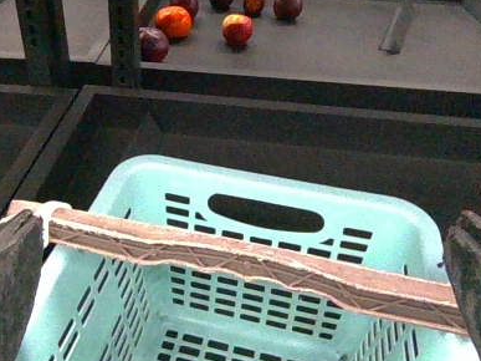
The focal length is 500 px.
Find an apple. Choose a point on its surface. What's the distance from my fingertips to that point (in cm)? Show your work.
Where the fingertips would meet: at (240, 225), depth ≈ 10.2 cm
Apple: at (238, 30), depth ≈ 117.4 cm
Forward = object depth - fingertip depth = 117.4 - 10.2 = 107.2 cm
Right of the fingertips ≈ 8.8 cm
Down from the fingertips ≈ -23.4 cm
Distance = sqrt(forward^2 + right^2 + down^2) = sqrt(107.2^2 + 8.8^2 + (-23.4)^2) = 110.1 cm
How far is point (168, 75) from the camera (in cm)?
92.9
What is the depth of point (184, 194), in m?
0.472
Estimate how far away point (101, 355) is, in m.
0.416
